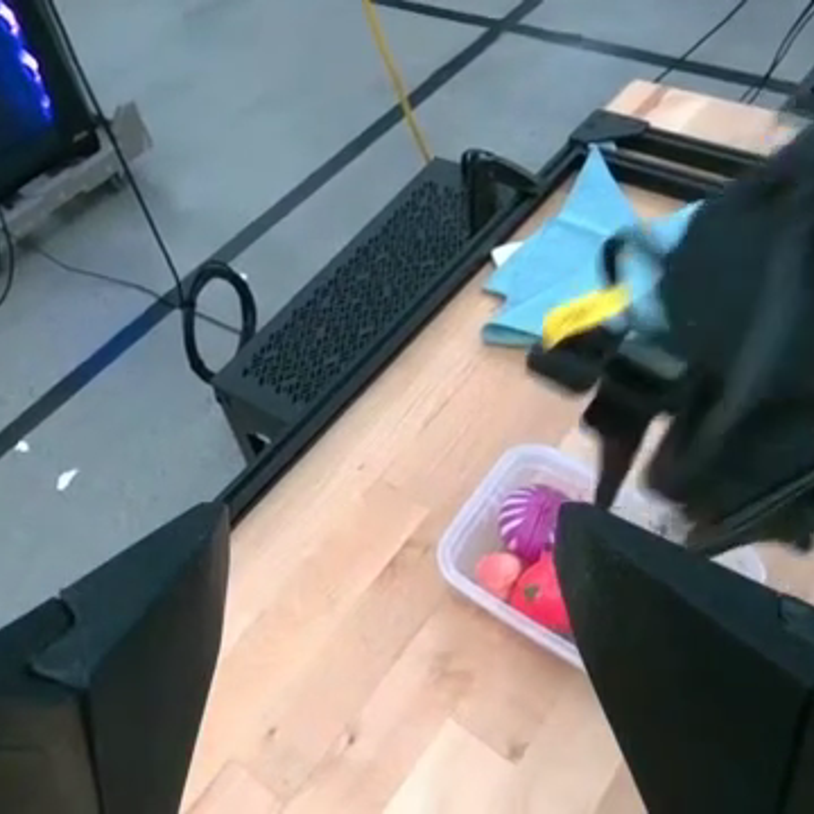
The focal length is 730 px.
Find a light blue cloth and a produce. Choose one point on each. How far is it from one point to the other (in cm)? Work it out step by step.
Light blue cloth: at (555, 272), depth: about 66.1 cm
Produce: at (539, 600), depth: about 45.0 cm
Offset across the image: about 25.4 cm
Depth offset = 66.1 - 45.0 = 21.1 cm
Distance = sqrt(offset across the image^2 + depth offset^2) = sqrt(25.4^2 + 21.1^2) = 33.0 cm
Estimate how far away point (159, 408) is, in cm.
184.3
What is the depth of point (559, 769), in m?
0.428
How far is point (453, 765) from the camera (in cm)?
43.8
